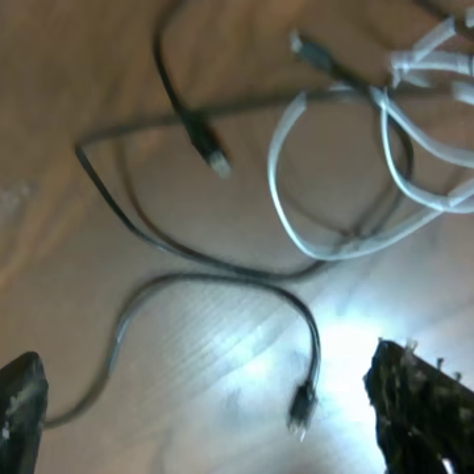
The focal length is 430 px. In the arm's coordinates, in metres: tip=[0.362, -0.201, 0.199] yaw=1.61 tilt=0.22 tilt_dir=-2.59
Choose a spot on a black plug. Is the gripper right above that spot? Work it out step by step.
Black plug: pixel (304, 400)
Spot straight below the gripper: (231, 214)
Error right in the picture ≈ 0.062 m
Error up in the picture ≈ -0.149 m
Picture right, in the arm's axes = (cos(yaw), sin(yaw)) = (cos(1.61), sin(1.61)) = (-0.039, 0.999)
Picture up, in the arm's axes = (-sin(yaw), cos(yaw)) = (-0.999, -0.039)
Move = error right × picture right + error up × picture up = 0.062 × (-0.039, 0.999) + (-0.149) × (-0.999, -0.039) = (0.146, 0.068) m
Target = tip + move = (0.362, -0.201) + (0.146, 0.068) = (0.508, -0.133) m
Length of the move = √(0.146² + 0.068²) = 0.161 m
Lined up (within 0.02 m)? 0.161 ≥ 0.02, so no
